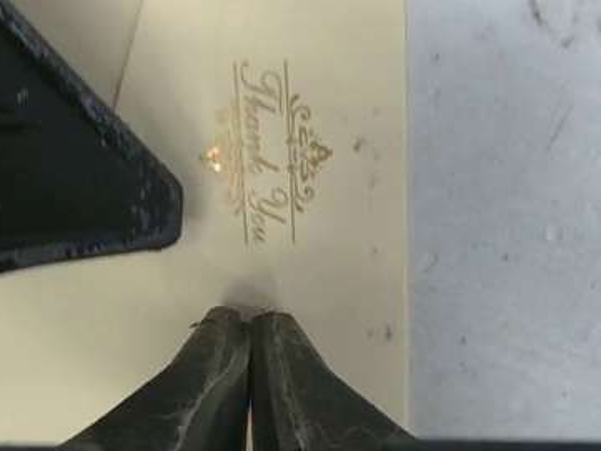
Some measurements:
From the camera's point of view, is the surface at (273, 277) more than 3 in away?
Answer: Yes
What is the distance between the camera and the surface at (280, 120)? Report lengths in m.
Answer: I'd say 0.140 m.
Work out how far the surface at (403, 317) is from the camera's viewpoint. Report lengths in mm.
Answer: Close to 152 mm.
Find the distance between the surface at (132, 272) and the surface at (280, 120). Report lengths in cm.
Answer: Close to 4.4 cm.
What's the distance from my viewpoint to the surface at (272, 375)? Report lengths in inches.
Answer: Roughly 4.2 in from the viewpoint.
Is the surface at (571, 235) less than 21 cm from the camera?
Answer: Yes
